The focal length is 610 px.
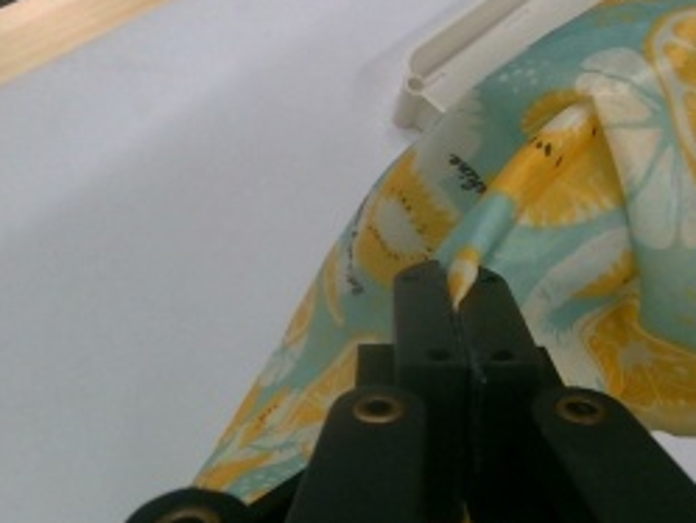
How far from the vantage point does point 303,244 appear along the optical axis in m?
0.379

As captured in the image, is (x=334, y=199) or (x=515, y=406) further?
(x=334, y=199)

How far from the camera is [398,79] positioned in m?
0.448

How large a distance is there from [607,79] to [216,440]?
0.889 feet

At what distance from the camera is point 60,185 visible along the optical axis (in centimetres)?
37.0

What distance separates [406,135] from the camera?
0.428 meters

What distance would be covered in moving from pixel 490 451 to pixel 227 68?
0.397 m

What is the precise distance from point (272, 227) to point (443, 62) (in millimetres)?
191

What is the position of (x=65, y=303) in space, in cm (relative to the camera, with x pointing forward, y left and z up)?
(34.1, 15.4, -2.3)

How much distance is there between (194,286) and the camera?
1.171 ft

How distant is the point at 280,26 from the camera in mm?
451

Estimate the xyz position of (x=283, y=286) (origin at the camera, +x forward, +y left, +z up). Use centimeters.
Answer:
(36.6, 3.8, -1.5)

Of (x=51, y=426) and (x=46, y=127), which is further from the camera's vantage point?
(x=46, y=127)

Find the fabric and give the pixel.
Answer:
(577, 191)

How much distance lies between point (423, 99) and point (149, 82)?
0.596 ft

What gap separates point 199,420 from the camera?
32.5 centimetres

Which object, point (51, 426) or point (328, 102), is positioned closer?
point (51, 426)

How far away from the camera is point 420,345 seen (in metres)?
0.083
